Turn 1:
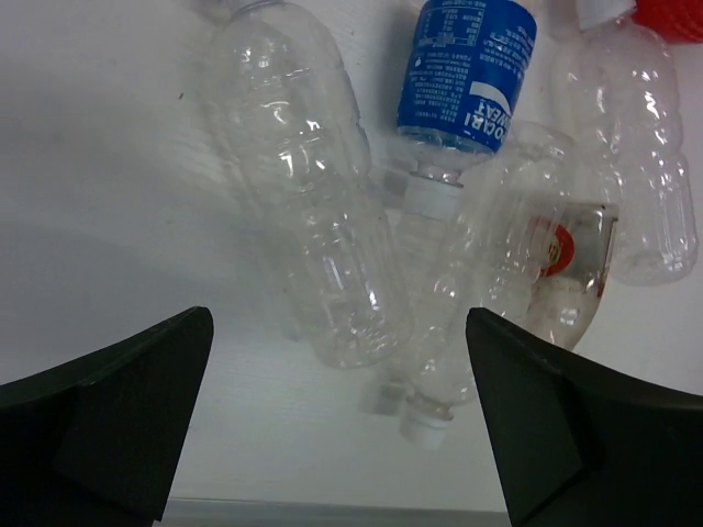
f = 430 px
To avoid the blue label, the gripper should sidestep left.
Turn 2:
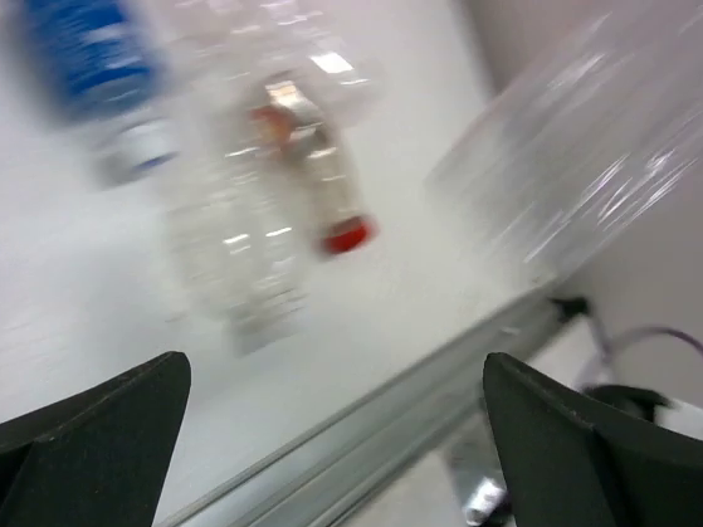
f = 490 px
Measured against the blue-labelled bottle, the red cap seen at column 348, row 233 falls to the right in the image.
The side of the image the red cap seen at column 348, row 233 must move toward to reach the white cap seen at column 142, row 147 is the left.
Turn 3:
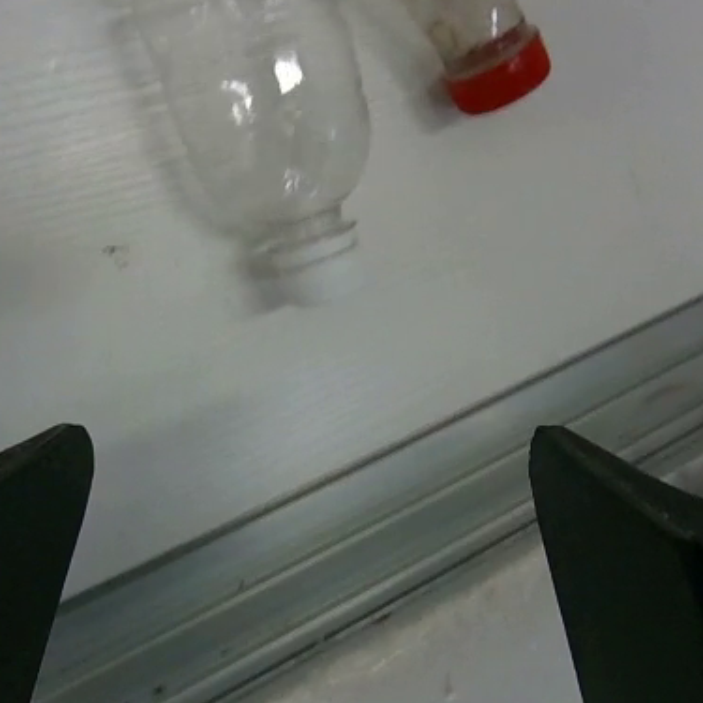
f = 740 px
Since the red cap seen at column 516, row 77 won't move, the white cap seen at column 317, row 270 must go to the right in the image to meet it.
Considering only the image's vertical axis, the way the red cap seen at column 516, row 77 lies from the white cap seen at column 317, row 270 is up.
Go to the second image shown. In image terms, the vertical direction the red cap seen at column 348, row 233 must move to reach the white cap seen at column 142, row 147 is up.
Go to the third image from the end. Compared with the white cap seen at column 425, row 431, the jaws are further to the left in the image.
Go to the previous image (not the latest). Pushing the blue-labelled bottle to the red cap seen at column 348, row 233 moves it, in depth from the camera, farther
